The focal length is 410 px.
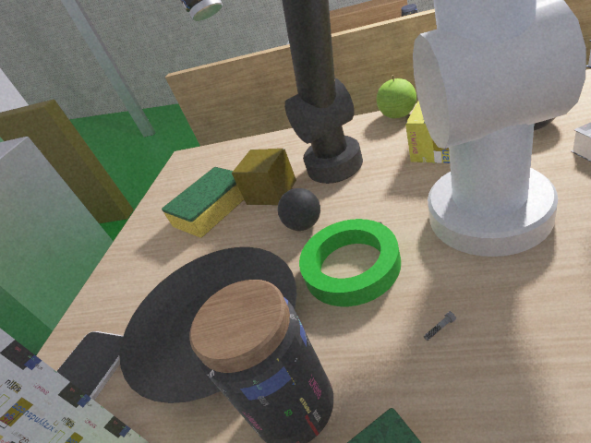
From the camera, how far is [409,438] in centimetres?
28.7

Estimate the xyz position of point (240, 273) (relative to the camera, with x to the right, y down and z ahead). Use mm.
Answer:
(-67, 64, 508)

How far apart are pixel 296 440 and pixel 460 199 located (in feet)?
0.941

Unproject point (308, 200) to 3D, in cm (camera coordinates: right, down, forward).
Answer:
(1.8, -2.6, 51.5)

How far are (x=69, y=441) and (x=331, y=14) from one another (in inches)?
85.98

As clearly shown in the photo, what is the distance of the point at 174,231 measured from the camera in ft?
2.101

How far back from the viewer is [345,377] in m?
0.370

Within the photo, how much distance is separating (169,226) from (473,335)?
1.557 feet

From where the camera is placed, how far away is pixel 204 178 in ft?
2.167

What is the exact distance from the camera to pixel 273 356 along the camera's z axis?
0.881 ft

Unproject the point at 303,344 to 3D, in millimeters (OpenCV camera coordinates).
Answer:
(6, 89, 294)

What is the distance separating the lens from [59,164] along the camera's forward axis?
2402mm

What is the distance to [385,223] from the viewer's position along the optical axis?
50.9 centimetres

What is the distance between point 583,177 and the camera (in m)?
0.463

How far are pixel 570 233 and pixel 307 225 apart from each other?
0.299m

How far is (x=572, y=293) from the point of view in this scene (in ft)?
1.175

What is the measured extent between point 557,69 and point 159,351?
466 mm

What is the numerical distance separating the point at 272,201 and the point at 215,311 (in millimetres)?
331
